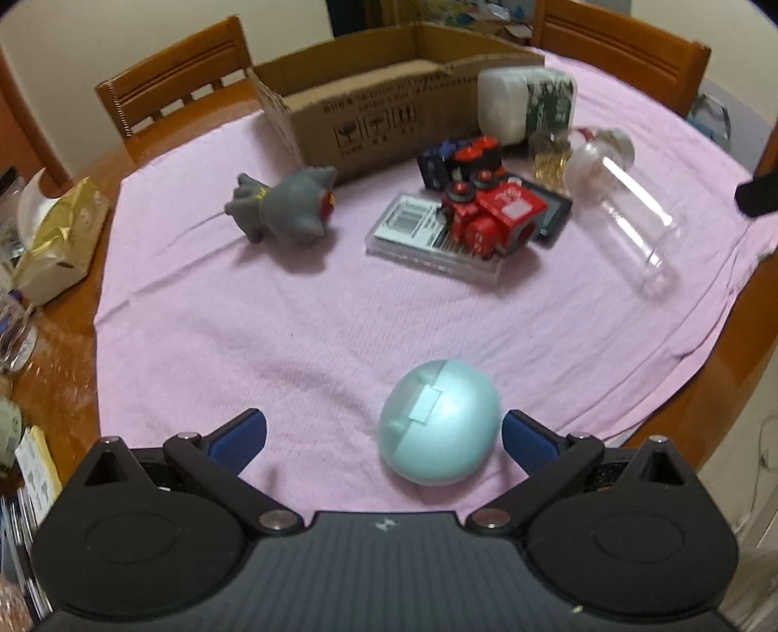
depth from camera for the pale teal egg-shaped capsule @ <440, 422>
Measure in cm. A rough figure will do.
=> 15
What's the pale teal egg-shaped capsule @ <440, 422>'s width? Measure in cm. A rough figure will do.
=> 5
